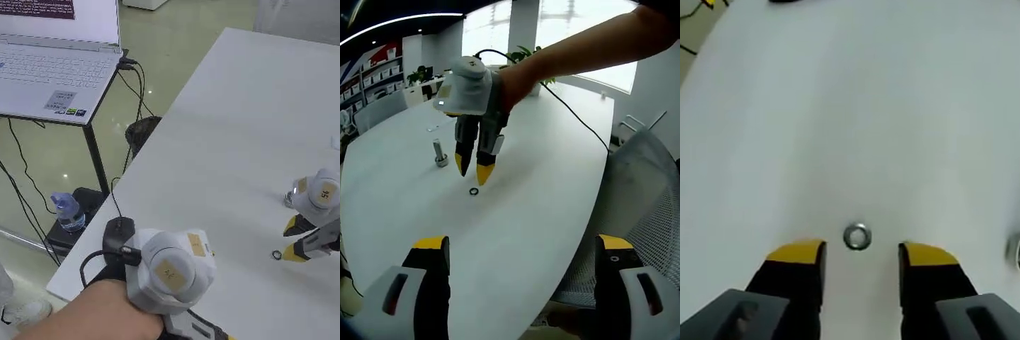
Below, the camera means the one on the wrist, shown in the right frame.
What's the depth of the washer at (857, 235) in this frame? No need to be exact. 6 in
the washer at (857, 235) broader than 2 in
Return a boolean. false
